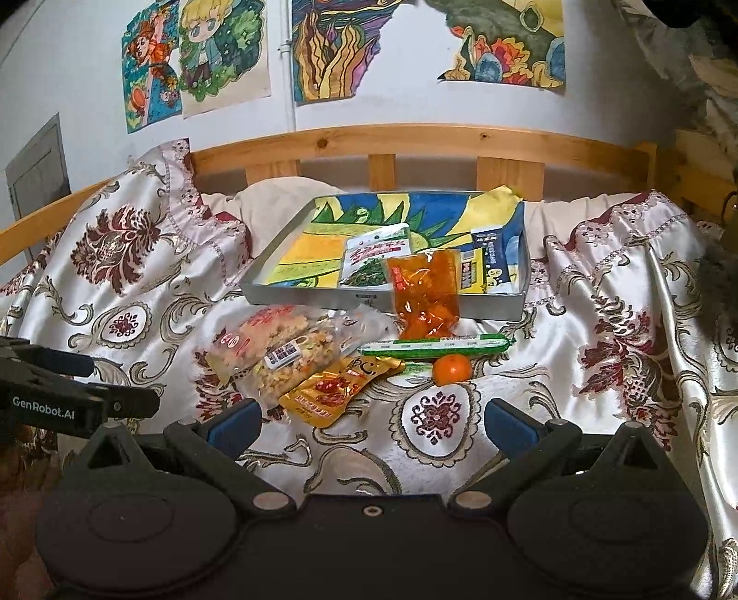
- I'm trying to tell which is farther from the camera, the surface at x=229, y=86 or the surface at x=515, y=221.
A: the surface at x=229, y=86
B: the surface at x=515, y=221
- A
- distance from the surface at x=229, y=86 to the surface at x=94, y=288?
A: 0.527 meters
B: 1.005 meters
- A
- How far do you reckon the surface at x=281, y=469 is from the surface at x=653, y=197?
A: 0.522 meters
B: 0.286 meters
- A
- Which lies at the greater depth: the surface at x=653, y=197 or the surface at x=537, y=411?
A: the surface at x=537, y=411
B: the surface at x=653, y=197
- B
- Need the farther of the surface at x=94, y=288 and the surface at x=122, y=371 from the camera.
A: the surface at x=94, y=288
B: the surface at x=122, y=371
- A
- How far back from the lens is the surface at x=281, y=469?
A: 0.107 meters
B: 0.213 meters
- B
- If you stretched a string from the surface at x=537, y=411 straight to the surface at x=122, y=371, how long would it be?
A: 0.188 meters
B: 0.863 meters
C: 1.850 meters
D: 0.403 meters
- D
